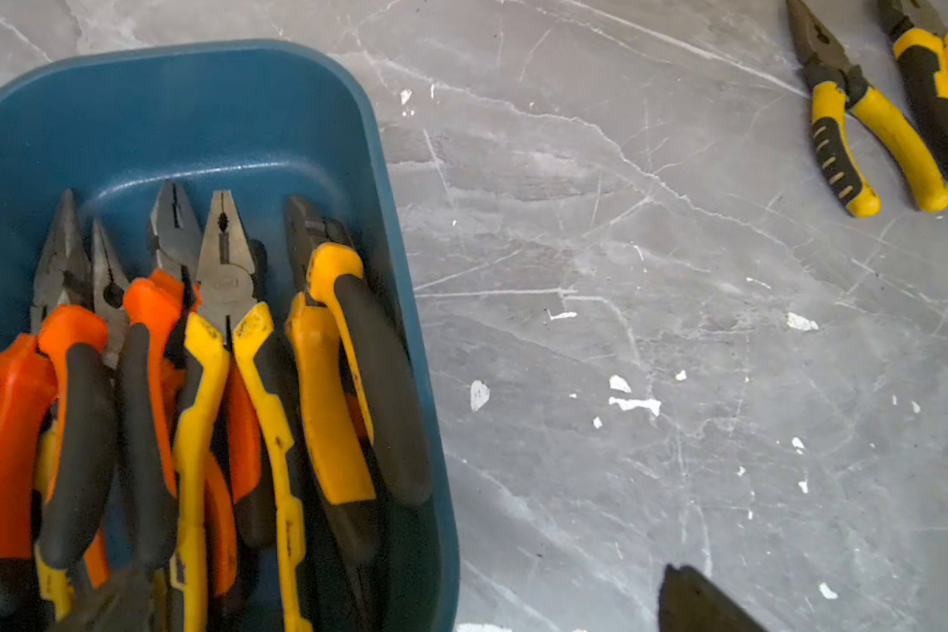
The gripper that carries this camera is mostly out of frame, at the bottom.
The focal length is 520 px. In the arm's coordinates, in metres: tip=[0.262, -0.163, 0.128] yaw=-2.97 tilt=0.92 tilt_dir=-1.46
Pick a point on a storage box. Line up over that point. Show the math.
Storage box: pixel (164, 115)
Where the gripper would land: (377, 580)
Offset right in the picture ≈ -0.103 m
Offset up in the picture ≈ 0.181 m
Picture right, in the arm's axes = (cos(yaw), sin(yaw)) = (cos(-2.97), sin(-2.97)) = (-0.985, -0.171)
Picture up, in the arm's axes = (-sin(yaw), cos(yaw)) = (0.171, -0.985)
Move = offset right · picture right + offset up · picture up = -0.103 · (-0.985, -0.171) + 0.181 · (0.171, -0.985) = (0.132, -0.161) m
Goal = tip + move = (0.262, -0.163) + (0.132, -0.161) = (0.394, -0.324) m
Distance to move = √(0.132² + (-0.161)²) = 0.208 m
Already lined up (within 0.02 m)? 0.208 ≥ 0.02, so no
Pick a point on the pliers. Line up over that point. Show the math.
Pliers: pixel (213, 373)
Where the gripper would land: (377, 580)
Offset right in the picture ≈ -0.064 m
Offset up in the picture ≈ 0.066 m
Picture right, in the arm's axes = (cos(yaw), sin(yaw)) = (cos(-2.97), sin(-2.97)) = (-0.985, -0.171)
Picture up, in the arm's axes = (-sin(yaw), cos(yaw)) = (0.171, -0.985)
Move = offset right · picture right + offset up · picture up = -0.064 · (-0.985, -0.171) + 0.066 · (0.171, -0.985) = (0.074, -0.054) m
Goal = tip + move = (0.262, -0.163) + (0.074, -0.054) = (0.336, -0.217) m
Distance to move = √(0.074² + (-0.054)²) = 0.092 m
Already lined up (within 0.02 m)? 0.092 ≥ 0.02, so no
